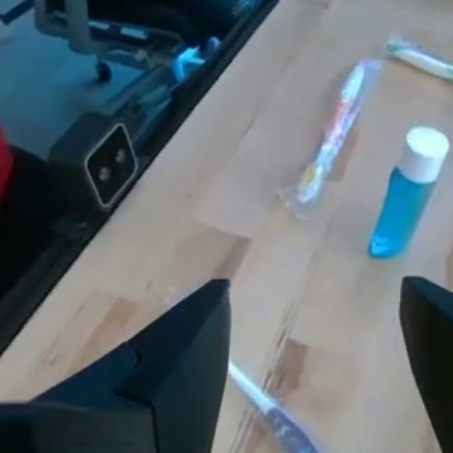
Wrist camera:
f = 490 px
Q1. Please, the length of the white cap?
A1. 2.9 cm

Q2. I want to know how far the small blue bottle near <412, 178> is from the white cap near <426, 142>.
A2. 2.0 cm

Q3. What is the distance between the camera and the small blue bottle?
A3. 25.7 cm

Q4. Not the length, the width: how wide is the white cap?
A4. 2.0 cm

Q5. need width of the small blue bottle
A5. 2.3 cm

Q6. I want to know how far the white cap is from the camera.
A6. 24.9 cm

